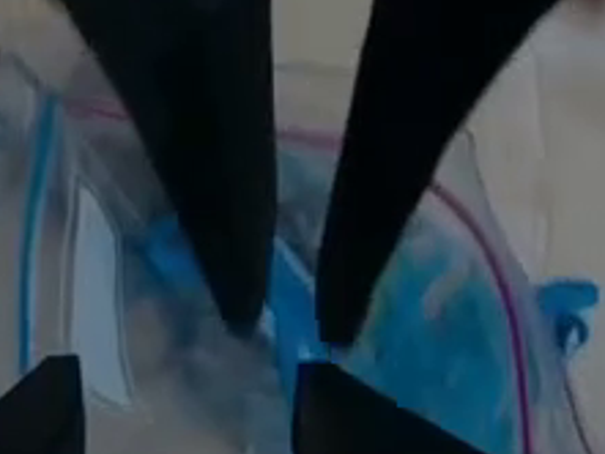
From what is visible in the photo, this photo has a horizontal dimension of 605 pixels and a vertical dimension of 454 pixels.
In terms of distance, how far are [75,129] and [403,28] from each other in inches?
7.24

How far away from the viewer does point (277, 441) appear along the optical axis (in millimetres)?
274

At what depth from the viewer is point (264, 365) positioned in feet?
0.91

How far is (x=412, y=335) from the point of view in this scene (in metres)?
0.29

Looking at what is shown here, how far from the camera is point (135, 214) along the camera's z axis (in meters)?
0.27

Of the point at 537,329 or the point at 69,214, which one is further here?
the point at 537,329

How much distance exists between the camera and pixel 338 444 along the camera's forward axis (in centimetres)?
8.6

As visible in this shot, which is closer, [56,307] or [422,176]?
[422,176]

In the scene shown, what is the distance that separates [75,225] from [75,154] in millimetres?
22

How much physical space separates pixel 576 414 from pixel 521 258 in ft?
0.19

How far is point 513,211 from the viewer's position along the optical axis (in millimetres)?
346

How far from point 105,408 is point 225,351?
42 millimetres

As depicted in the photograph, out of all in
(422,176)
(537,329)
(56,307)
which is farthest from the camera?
(537,329)

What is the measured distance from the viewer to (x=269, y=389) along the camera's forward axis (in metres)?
0.28

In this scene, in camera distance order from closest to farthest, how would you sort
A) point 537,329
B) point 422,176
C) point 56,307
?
point 422,176 < point 56,307 < point 537,329

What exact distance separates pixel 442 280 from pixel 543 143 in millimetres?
81

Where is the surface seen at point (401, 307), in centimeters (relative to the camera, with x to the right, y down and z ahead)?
(2.9, 2.5, 28.9)

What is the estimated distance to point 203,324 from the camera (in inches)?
10.62

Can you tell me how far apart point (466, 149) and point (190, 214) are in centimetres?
23.4

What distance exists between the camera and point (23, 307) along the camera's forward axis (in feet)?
0.80

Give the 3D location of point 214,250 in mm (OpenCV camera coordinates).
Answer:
(-13, 3, 125)

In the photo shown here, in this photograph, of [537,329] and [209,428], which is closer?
[209,428]

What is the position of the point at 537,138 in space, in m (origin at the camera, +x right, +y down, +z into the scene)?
(0.085, -0.033, 0.362)
